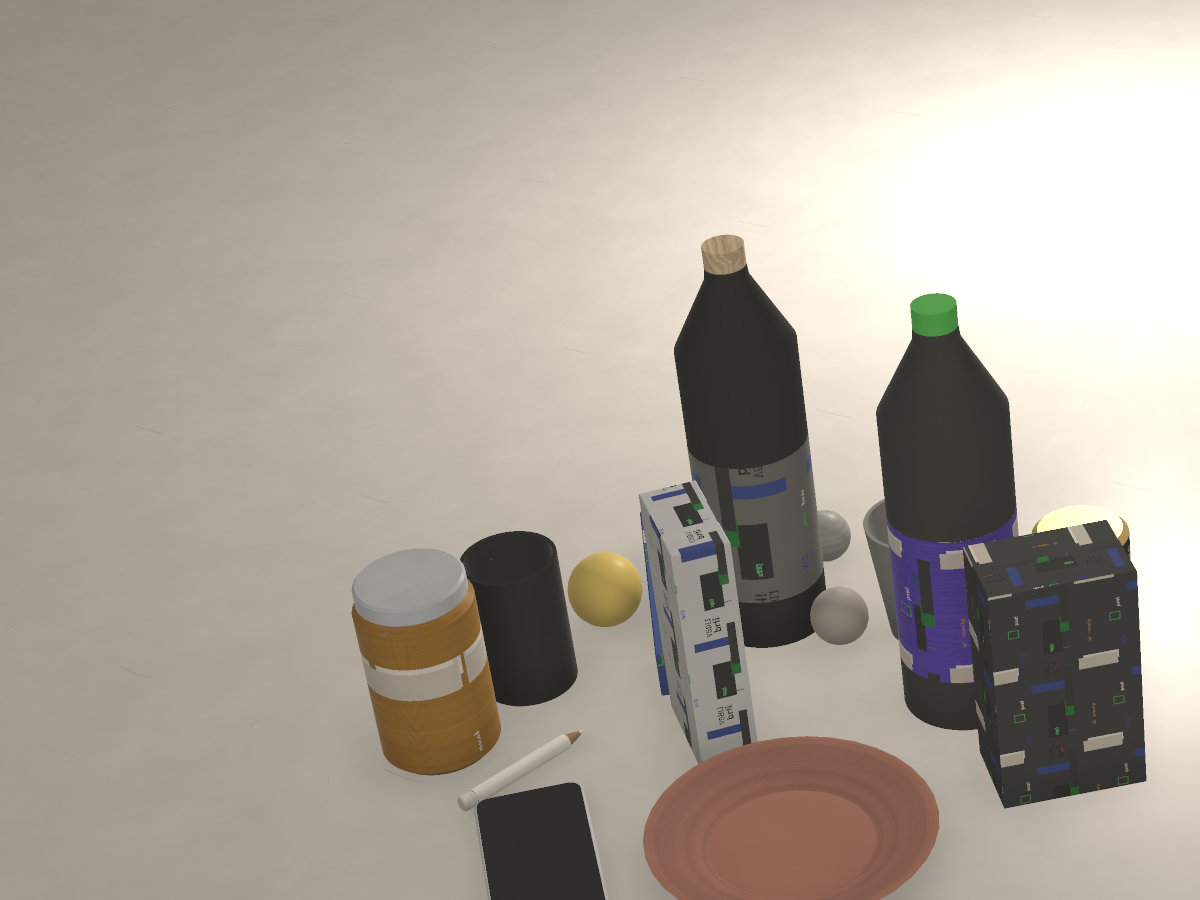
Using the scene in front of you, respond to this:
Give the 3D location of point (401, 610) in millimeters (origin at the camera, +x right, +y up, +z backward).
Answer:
(-135, -109, -1781)

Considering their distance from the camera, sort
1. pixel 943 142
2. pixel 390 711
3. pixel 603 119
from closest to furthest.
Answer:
pixel 390 711
pixel 943 142
pixel 603 119

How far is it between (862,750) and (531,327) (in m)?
0.77

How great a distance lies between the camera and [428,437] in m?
2.28

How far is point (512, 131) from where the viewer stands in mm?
2844

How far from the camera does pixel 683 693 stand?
1809 mm

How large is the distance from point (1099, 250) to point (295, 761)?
3.106 feet

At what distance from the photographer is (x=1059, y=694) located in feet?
5.55

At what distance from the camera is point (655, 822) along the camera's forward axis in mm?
1745

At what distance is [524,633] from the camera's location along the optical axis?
1879 mm

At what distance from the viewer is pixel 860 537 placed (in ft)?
6.70

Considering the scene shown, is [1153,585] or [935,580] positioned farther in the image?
[1153,585]

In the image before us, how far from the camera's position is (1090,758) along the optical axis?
172.0 cm

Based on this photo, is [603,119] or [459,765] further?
[603,119]

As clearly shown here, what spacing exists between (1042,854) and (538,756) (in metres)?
0.36

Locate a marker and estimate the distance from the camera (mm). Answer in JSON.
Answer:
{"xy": [517, 770], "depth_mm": 1828}

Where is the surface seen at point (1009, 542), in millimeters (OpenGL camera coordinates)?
(266, -60, -1700)

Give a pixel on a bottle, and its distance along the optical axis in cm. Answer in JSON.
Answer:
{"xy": [752, 444], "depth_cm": 184.5}

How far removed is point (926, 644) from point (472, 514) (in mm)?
501
